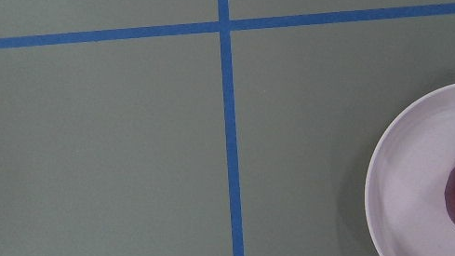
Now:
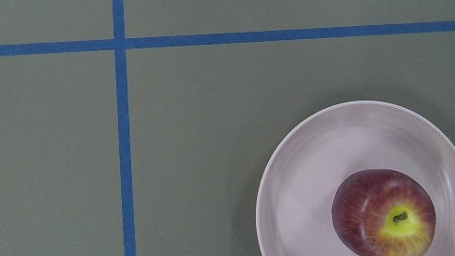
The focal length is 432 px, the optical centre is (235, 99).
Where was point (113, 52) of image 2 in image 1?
[217, 34]
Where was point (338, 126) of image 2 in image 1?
[450, 107]
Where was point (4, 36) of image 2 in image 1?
[116, 21]
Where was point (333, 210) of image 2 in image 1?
[447, 194]
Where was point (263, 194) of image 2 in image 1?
[372, 175]
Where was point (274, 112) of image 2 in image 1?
[380, 92]
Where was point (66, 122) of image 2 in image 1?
[175, 102]
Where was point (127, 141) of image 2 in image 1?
[232, 120]
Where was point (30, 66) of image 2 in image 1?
[140, 49]
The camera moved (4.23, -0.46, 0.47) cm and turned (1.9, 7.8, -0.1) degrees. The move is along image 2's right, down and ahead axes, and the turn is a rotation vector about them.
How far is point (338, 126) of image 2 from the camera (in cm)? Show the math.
In image 1: (450, 107)
Lens distortion: small
With the camera's turn undone = (450, 107) rotated by (-1.9, -7.8, 0.1) degrees = (381, 121)
Disparity in x = 381 − 338 = 43 px
Pixels from centre = 381 − 235 = 146 px
Depth = (focal length × move right − pixels from centre × move ahead) / disparity = (432 × 4.23 − 146 × 0.47) / 43 = (1827.36 − 68.62) / 43 = 1758.74 / 43 = 40.9 cm
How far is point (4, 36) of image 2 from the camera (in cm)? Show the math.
In image 1: (116, 21)
Lens distortion: small
With the camera's turn undone = (116, 21) rotated by (-1.9, -7.8, 0.1) degrees = (51, 32)
Disparity in x = 51 − 4 = 47 px
Pixels from centre = 51 − 235 = -184 px
Depth = (focal length × move right − pixels from centre × move ahead) / disparity = (432 × 4.23 − (-184) × 0.47) / 47 = (1827.36 − (-86.48)) / 47 = 1913.84 / 47 = 40.7 cm
